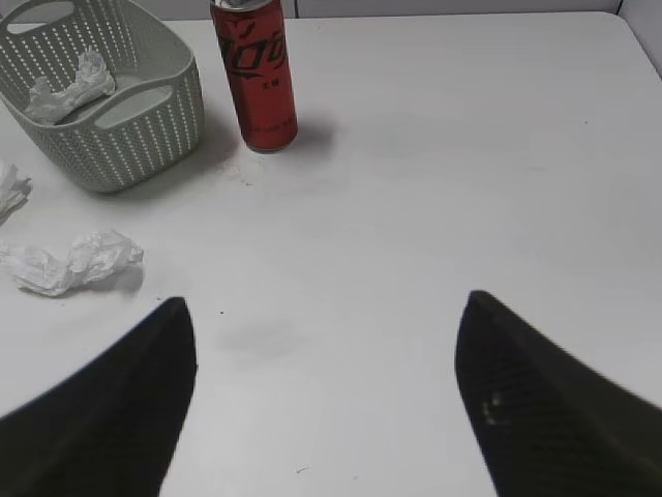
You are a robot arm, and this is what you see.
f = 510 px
The lateral shift required before the jaws line up with the basket at pixel (122,139) is 161 mm left.
Measured along the approach axis, the fingertips are short of the basket at pixel (122,139) by 313 mm.
